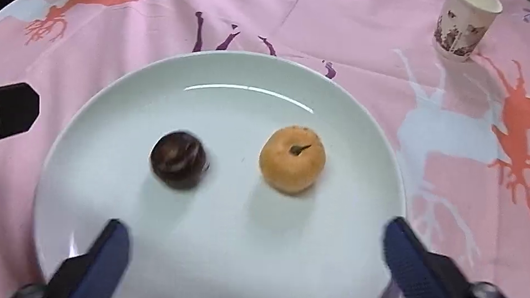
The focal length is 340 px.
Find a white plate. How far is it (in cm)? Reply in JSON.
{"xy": [242, 281], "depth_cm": 20.0}
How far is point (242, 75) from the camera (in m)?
0.294
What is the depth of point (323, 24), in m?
0.390
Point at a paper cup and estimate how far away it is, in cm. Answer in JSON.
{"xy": [471, 8], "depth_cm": 29.4}
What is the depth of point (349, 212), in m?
0.227
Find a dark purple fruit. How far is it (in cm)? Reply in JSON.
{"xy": [178, 158], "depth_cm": 23.1}
